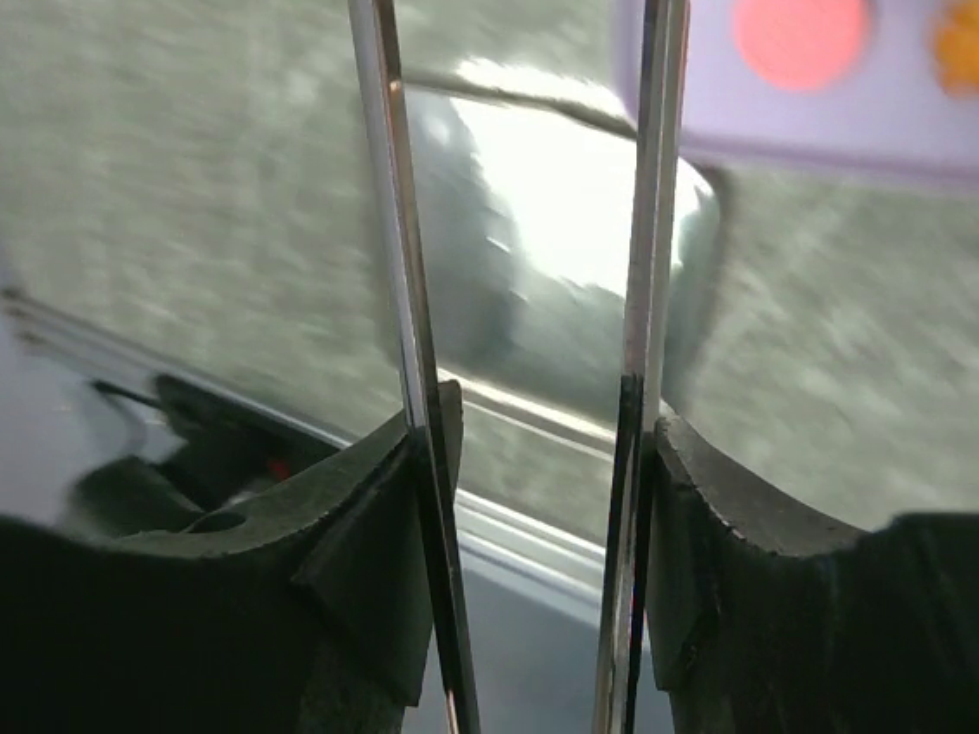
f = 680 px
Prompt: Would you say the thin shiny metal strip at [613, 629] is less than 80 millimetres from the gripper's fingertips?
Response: Yes

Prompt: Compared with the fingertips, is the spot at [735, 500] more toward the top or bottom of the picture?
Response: Bottom

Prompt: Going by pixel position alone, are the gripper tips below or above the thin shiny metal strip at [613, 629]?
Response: Above

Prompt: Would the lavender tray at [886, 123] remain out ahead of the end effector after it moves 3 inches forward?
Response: Yes

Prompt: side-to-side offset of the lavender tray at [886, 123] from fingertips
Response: 122 millimetres right

